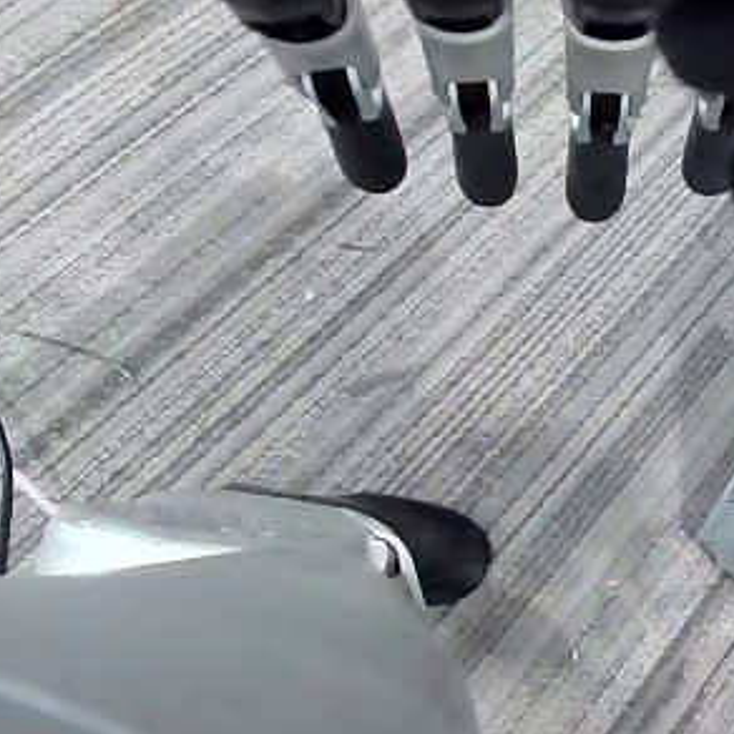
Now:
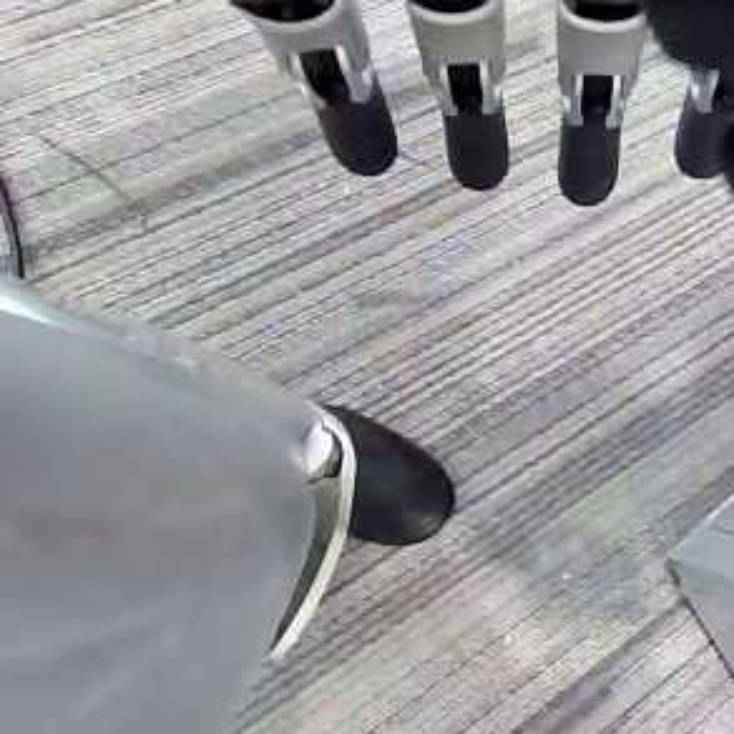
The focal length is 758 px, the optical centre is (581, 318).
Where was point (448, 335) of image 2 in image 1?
[440, 398]
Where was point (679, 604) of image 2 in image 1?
[722, 577]
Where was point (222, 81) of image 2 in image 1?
[168, 232]
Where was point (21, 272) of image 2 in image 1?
[39, 460]
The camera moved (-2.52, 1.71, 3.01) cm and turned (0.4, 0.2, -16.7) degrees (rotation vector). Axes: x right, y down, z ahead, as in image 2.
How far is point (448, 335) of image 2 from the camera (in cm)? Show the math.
Same point in image 1: (440, 398)
Lens distortion: small
With the camera's turn undone = (440, 398) rotated by (-0.4, -0.2, 16.7) degrees = (419, 359)
Parallax in x = 419 - 448 = -29 px
Pixels from centre = 419 - 581 = -162 px
Depth = (focal length · move right - pixels from centre · move ahead) / parallax = (758 · (-2.52) - (-162) · 3.01) / (-29) = (-1910.16 - (-487.62)) / (-29) = -1422.54 / (-29) = 49.1 cm
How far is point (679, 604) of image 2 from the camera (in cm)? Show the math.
Same point in image 1: (722, 577)
Lens distortion: small
With the camera's turn undone = (722, 577) rotated by (-0.4, -0.2, 16.7) degrees = (638, 612)
Parallax in x = 638 - 679 = -41 px
Pixels from centre = 638 - 581 = 57 px
Depth = (focal length · move right - pixels from centre · move ahead) / parallax = (758 · (-2.52) - 57 · 3.01) / (-41) = (-1910.16 - 171.57) / (-41) = -2081.73 / (-41) = 50.8 cm
